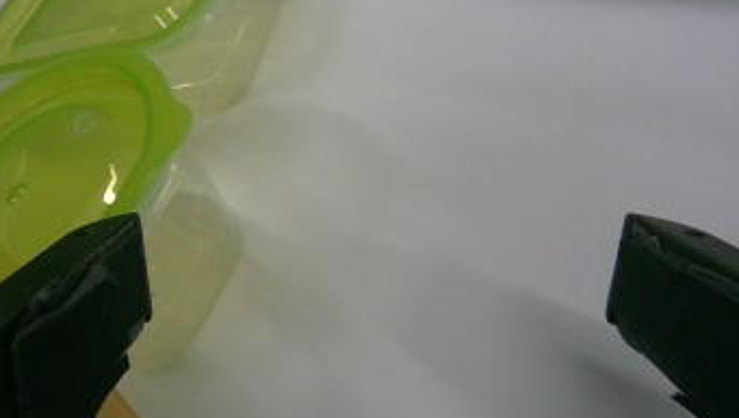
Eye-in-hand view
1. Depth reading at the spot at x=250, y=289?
6.3 in
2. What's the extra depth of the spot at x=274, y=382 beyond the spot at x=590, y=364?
0.8 in
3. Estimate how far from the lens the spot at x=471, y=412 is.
4.8 in
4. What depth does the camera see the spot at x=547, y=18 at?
7.0 in
